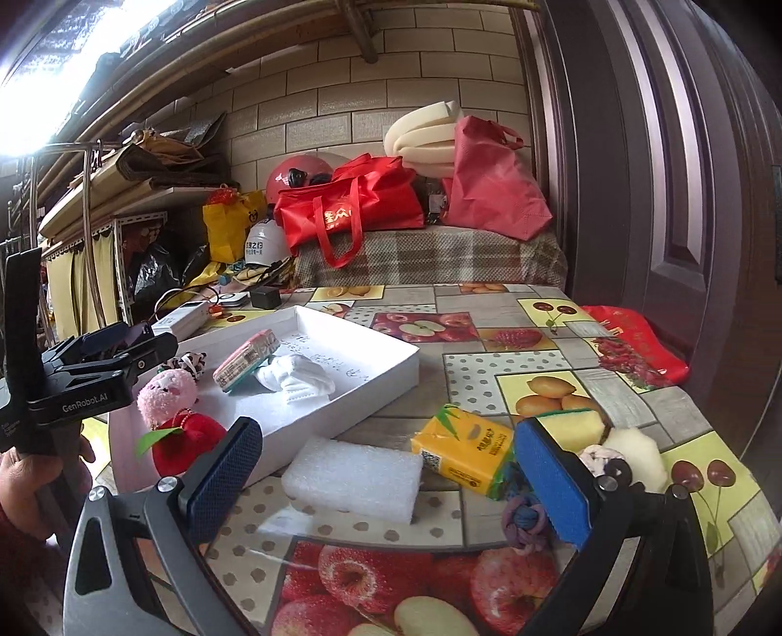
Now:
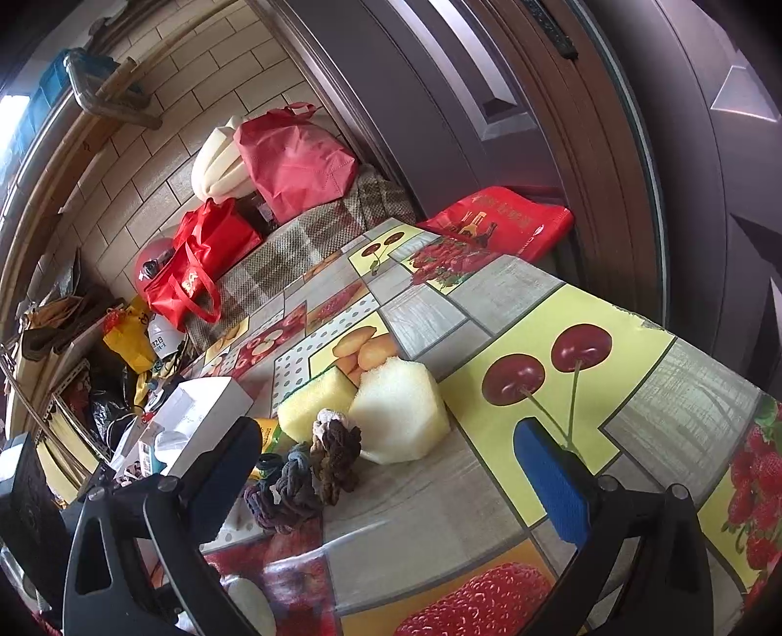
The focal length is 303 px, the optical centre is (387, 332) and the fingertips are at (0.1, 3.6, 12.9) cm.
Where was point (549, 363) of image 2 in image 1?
[706, 476]
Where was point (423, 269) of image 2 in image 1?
[608, 358]
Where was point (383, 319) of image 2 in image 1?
[580, 383]
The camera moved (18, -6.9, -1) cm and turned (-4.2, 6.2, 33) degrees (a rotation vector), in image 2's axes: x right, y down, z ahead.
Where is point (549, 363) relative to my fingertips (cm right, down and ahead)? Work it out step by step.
Same point in image 1: (706, 476)
Lens distortion: too large to triangulate
Estimated depth ≈ 16.0 cm
Right of the camera ≈ 9.6 cm
Down from the camera ≈ 1.8 cm
Offset = (right, down, depth) - fingertips = (9.6, 1.8, 16.0) - (0.1, 3.6, 12.9) = (9.5, -1.8, 3.1) cm
Between the fingers? no
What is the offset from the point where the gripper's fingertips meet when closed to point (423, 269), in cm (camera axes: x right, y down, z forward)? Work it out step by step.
Same point in image 1: (608, 358)
Lens distortion: too large to triangulate
Estimated depth ≈ 35.6 cm
Right of the camera = (x - centre x) · depth / focal length = (423 - 387) · 35.6 / 303 = 4.2 cm
Down from the camera = (y - centre y) · depth / focal length = (269 - 332) · 35.6 / 303 = -7.4 cm
Offset = (right, down, depth) - fingertips = (4.2, -7.4, 35.6) - (0.1, 3.6, 12.9) = (4.1, -11.0, 22.7) cm
Between the fingers? no
